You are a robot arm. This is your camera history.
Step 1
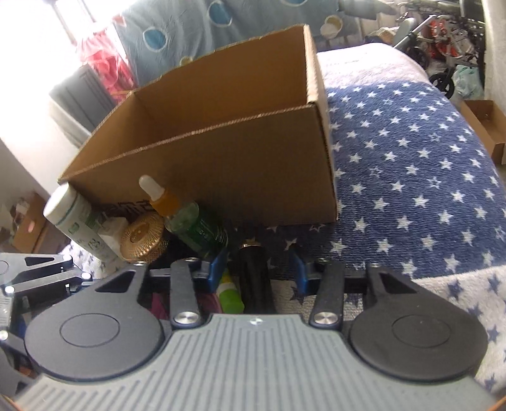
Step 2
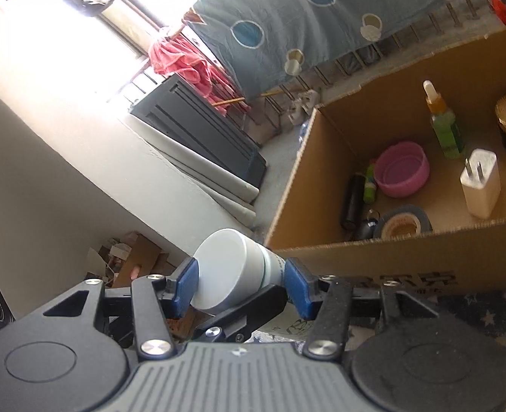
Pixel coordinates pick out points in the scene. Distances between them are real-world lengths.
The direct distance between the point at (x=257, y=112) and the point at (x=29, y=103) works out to 165.3 centimetres.
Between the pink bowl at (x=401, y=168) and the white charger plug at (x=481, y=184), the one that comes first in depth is the white charger plug.
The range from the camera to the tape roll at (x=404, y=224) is 30.7 centimetres.
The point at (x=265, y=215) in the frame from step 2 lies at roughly 161.9 centimetres from the camera.
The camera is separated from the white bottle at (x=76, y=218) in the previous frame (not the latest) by 24.4 centimetres.
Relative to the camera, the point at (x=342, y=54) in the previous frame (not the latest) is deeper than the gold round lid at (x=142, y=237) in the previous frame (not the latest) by 23.6 centimetres.
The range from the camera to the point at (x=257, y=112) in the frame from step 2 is 216.4 centimetres.
